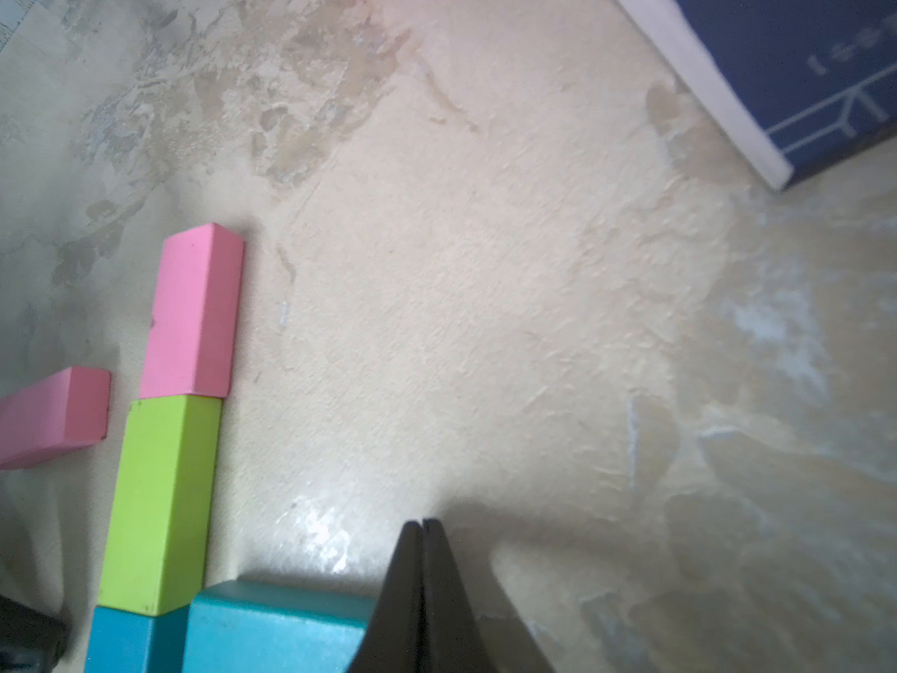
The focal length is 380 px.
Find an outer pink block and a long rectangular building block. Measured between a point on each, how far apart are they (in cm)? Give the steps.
Outer pink block: pixel (194, 309), depth ≈ 13.5 cm
Long rectangular building block: pixel (157, 538), depth ≈ 11.7 cm
Gap in the image plane ≈ 6.7 cm
Depth gap = 13.5 − 11.7 = 1.8 cm
Straight-line distance = √(gap in the image plane² + depth gap²) = √(6.7² + 1.8²) = 6.9 cm
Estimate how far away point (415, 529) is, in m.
0.089
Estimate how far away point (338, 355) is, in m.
0.125
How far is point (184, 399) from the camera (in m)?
0.127
